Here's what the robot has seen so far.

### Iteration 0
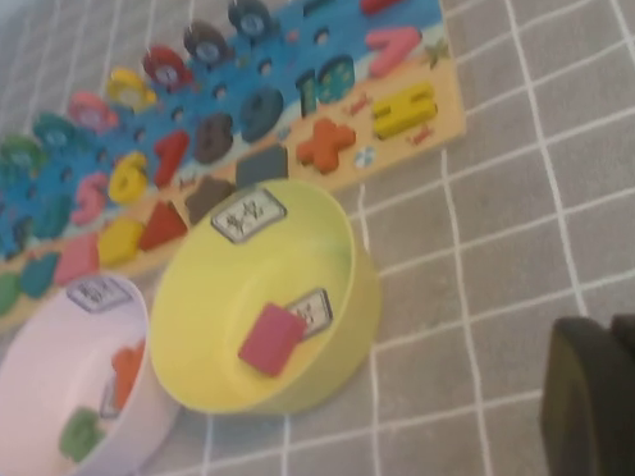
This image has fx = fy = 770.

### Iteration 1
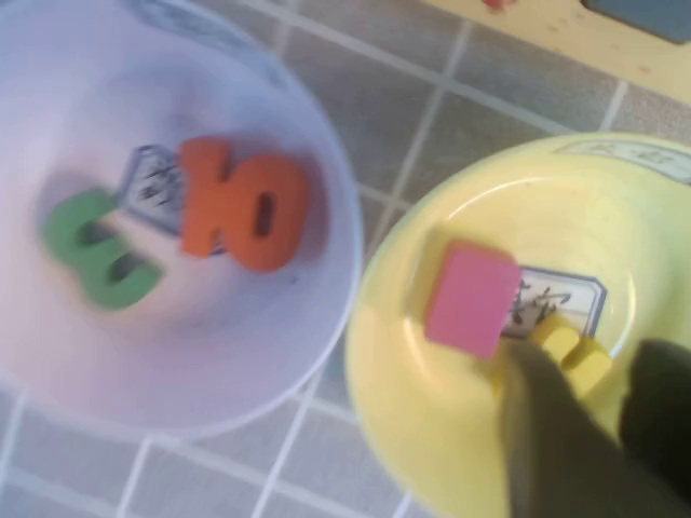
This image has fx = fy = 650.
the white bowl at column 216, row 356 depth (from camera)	21.0 centimetres.
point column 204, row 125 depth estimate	20.1 centimetres.
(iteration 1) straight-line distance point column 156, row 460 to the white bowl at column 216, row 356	6.5 centimetres.
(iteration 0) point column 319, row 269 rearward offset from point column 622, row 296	9.5 centimetres.
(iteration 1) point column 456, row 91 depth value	19.6 centimetres.
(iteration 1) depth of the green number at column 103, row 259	20.8 centimetres.
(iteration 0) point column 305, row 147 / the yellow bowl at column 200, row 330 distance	11.8 centimetres.
